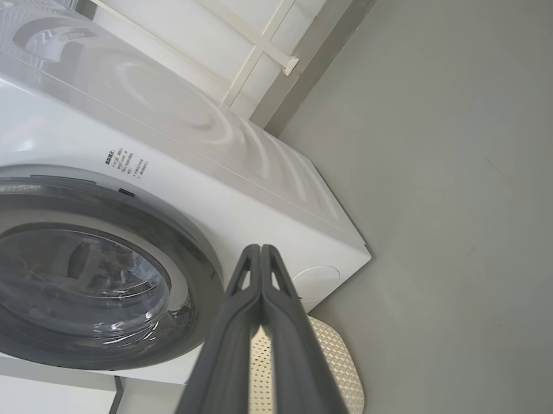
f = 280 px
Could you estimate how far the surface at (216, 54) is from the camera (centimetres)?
100.6 cm
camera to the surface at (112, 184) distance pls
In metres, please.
0.327 m
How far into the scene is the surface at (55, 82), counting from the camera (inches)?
11.6 in
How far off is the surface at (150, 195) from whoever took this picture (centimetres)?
35.5 cm
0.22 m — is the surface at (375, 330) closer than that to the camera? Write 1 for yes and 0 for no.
0
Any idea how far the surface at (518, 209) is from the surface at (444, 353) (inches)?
8.5 in
